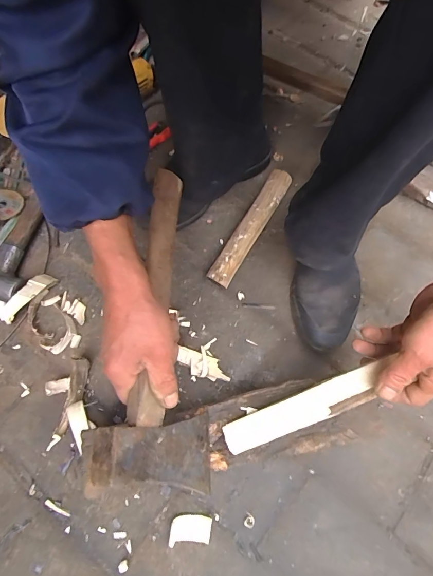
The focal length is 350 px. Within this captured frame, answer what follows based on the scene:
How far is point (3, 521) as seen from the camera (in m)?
0.452

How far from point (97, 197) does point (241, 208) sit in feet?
1.092

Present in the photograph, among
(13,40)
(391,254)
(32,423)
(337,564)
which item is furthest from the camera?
(391,254)

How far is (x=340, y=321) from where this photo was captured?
1.613 ft

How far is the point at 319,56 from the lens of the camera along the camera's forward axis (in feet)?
2.416

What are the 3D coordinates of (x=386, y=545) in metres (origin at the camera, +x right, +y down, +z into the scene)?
(0.212, 0.321, 0.438)

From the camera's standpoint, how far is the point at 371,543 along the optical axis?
0.437m

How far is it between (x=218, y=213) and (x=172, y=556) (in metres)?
0.491

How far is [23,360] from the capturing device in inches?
20.59

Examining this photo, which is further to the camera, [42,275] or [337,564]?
[42,275]

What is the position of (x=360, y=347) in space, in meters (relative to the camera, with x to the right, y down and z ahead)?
(0.167, 0.070, 0.409)

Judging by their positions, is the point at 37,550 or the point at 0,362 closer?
the point at 37,550

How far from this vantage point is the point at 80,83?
0.936ft

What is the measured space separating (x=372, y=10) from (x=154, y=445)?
968 millimetres

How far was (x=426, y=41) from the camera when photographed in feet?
0.780

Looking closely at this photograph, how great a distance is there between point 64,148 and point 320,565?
0.539 metres

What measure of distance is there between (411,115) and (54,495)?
1.861ft

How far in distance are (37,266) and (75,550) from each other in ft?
1.315

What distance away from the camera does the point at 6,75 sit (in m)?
0.297

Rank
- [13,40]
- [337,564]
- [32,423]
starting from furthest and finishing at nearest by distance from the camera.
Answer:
[32,423] > [337,564] > [13,40]

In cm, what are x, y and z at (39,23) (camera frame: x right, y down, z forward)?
(-12.8, -19.2, 25.5)

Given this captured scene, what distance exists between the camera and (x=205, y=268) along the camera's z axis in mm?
565

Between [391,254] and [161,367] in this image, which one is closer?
[161,367]
